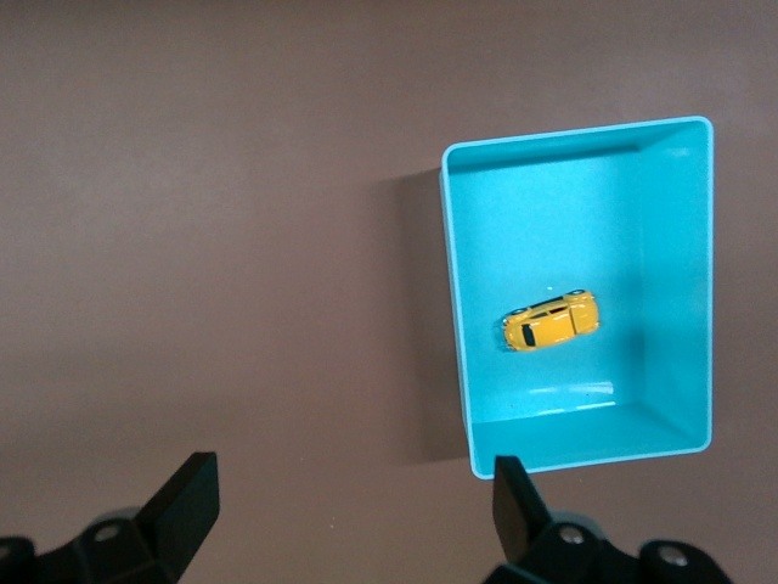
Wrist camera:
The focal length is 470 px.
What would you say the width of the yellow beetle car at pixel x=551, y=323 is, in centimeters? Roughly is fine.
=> The width across the yellow beetle car at pixel x=551, y=323 works out to 5 centimeters.
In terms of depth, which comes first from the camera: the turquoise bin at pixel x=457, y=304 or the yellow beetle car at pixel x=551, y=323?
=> Between the turquoise bin at pixel x=457, y=304 and the yellow beetle car at pixel x=551, y=323, the one more in the foreground is the turquoise bin.
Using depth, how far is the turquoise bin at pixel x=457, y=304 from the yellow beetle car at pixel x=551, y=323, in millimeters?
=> The actual distance between the turquoise bin at pixel x=457, y=304 and the yellow beetle car at pixel x=551, y=323 is close to 140 millimeters.
